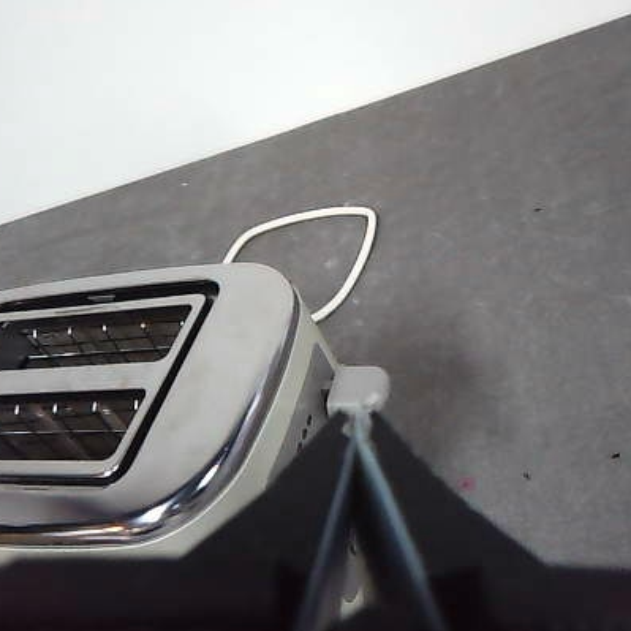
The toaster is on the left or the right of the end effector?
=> left
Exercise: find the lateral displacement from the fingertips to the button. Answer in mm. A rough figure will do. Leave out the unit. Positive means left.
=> +4
